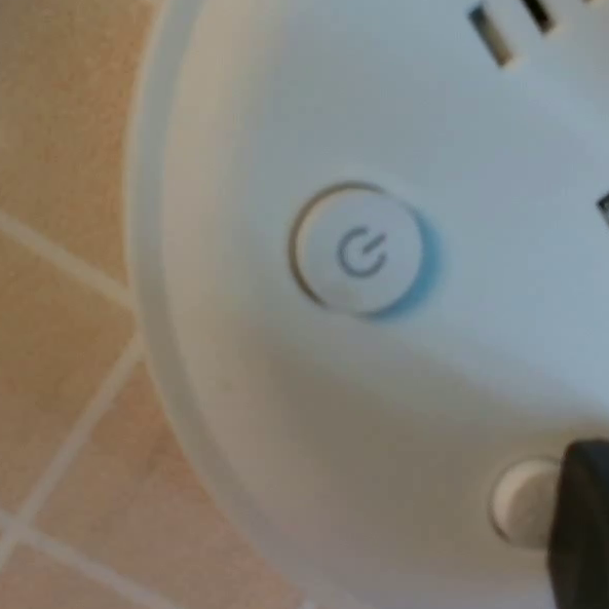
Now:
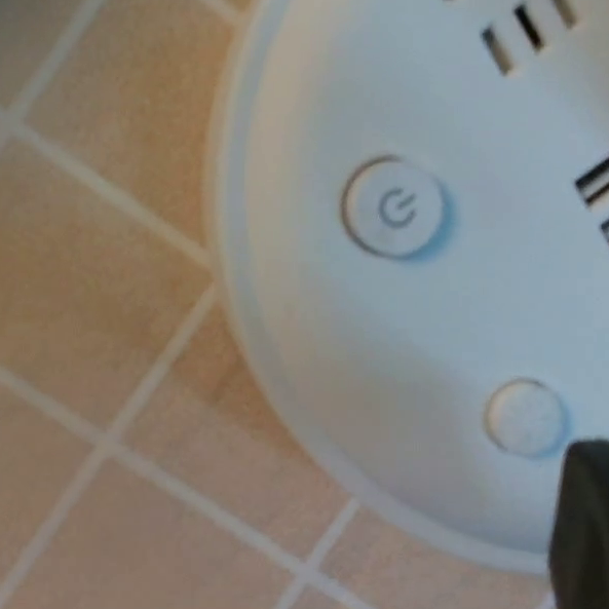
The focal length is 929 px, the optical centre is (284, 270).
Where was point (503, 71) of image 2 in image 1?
[500, 62]
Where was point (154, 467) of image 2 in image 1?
[79, 554]
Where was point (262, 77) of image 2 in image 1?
[175, 81]
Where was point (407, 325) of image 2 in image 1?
[379, 397]
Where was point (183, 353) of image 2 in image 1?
[108, 417]
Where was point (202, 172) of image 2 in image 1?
[121, 192]
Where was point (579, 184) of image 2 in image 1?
[603, 204]
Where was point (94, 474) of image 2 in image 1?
[5, 567]
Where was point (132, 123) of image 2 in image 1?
[27, 134]
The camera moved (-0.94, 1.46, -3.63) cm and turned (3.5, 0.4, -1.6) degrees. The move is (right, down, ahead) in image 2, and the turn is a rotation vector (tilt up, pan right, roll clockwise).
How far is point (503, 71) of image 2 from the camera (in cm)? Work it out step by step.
Match in image 1: (500, 62)
Lens distortion: small
With the camera's turn undone = (500, 62) rotated by (-3.5, -0.4, 1.6) degrees = (496, 127)
Disparity in y = 127 - 71 = 56 px
Pixels from centre = 127 - 270 = -143 px
Depth = (focal length × move down - pixels from centre × move ahead) / disparity = (929 × 1.46 - (-143) × (-3.63)) / 56 = (1356.34 - 519.09) / 56 = 837.25 / 56 = 15.0 cm
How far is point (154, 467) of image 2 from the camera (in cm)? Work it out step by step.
Match in image 1: (79, 554)
Lens distortion: small
With the camera's turn undone = (79, 554) rotated by (-3.5, -0.4, 1.6) degrees = (59, 612)
Disparity in y = 612 - 467 = 145 px
Pixels from centre = 612 - 270 = 342 px
Depth = (focal length × move down - pixels from centre × move ahead) / disparity = (929 × 1.46 - 342 × (-3.63)) / 145 = (1356.34 - (-1241.46)) / 145 = 2597.8 / 145 = 17.9 cm
